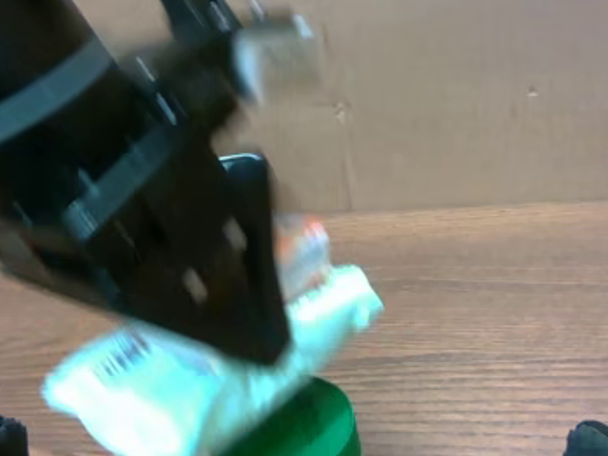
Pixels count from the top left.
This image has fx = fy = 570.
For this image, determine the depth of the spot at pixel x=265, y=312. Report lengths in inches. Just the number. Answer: 7.2
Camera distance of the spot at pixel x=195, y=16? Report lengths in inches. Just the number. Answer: 8.1
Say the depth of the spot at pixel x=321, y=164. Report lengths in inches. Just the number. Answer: 25.3
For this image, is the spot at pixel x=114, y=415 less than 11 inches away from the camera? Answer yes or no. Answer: yes
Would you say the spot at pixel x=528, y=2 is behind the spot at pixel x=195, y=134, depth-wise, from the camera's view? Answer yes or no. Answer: yes
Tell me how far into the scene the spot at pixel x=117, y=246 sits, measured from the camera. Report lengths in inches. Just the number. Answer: 5.3
